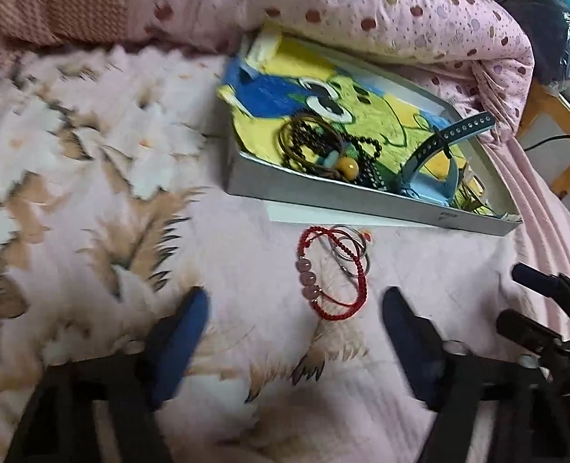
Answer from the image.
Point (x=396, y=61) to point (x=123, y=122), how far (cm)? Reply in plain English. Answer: The real-world distance between point (x=396, y=61) and point (x=123, y=122) is approximately 35.7 centimetres.
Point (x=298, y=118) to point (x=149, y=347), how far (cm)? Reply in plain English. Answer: The real-world distance between point (x=298, y=118) and point (x=149, y=347) is approximately 23.1 centimetres.
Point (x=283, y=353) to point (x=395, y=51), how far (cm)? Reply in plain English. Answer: The real-world distance between point (x=283, y=353) and point (x=395, y=51) is approximately 35.3 centimetres.
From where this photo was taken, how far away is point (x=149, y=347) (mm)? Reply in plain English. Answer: The camera is separated from point (x=149, y=347) by 73 millimetres.
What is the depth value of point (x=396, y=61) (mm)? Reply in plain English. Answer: Measured from the camera, point (x=396, y=61) is 323 millimetres away.
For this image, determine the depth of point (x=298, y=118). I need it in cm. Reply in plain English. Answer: The z-distance from the camera to point (x=298, y=118) is 24.7 centimetres.
